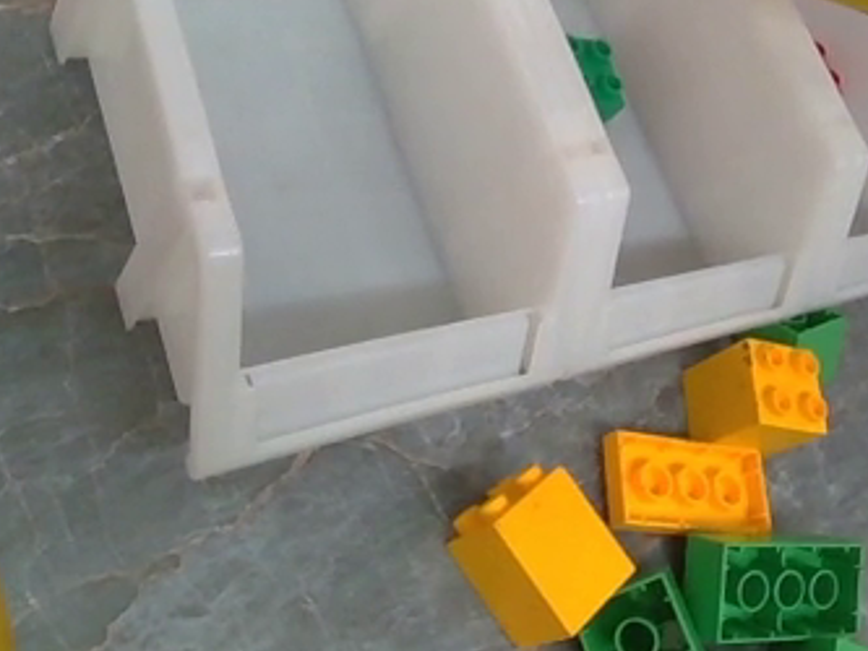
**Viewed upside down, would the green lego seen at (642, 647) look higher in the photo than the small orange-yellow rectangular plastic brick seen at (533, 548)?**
yes

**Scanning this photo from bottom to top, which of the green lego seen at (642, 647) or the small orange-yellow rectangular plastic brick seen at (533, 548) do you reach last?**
the small orange-yellow rectangular plastic brick

